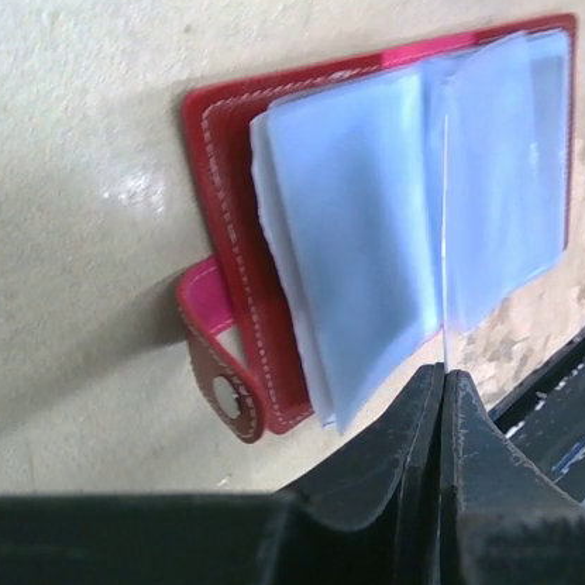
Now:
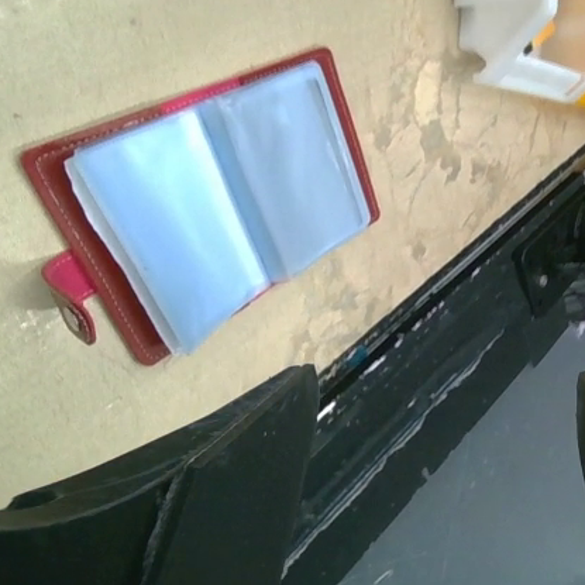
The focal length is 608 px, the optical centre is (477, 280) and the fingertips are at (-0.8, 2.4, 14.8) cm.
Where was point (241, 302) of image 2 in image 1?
[408, 350]
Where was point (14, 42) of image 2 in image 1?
out of view
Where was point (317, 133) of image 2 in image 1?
[536, 129]
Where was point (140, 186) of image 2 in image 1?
[332, 175]
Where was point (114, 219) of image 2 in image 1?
[295, 221]
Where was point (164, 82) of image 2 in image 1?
[388, 18]
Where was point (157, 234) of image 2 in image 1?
[339, 250]
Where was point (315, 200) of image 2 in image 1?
[516, 221]
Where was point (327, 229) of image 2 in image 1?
[513, 259]
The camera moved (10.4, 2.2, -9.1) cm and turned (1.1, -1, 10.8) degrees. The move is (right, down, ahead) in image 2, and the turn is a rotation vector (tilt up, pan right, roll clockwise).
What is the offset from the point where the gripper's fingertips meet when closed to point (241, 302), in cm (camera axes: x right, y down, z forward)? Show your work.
Same point in image 1: (408, 350)
Lens distortion: small
Corrected for the turn = (408, 350) rotated by (-1.1, 1, -10.8) degrees = (434, 372)
Disparity in x = 434 - 241 = 193 px
Pixels from centre = 434 - 477 = -43 px
Depth = (focal length * move right - pixels from centre * move ahead) / disparity = (608 * 10.4 - (-43) * (-9.1)) / 193 = (6323.2 - 391.3) / 193 = 5931.9 / 193 = 30.7 cm
Right of the camera = (x - centre x) * depth / focal length = (241 - 477) * 30.7 / 608 = -11.9 cm
Down from the camera = (y - centre y) * depth / focal length = (302 - 280) * 30.7 / 608 = 1.1 cm
Offset = (right, down, depth) - fingertips = (-11.9, 1.1, 30.7) - (-0.8, 2.4, 14.8) = (-11.1, -1.3, 15.9) cm
Between the fingers? no
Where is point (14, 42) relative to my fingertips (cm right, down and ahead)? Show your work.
Same point in image 1: out of view, so can't triangulate
Estimated depth: about 22.4 cm
Right of the camera: about -17.3 cm
Down from the camera: about -8.9 cm
Offset = (right, down, depth) - fingertips = (-17.3, -8.9, 22.4) - (-0.8, 2.4, 14.8) = (-16.5, -11.3, 7.6) cm
Between the fingers? no
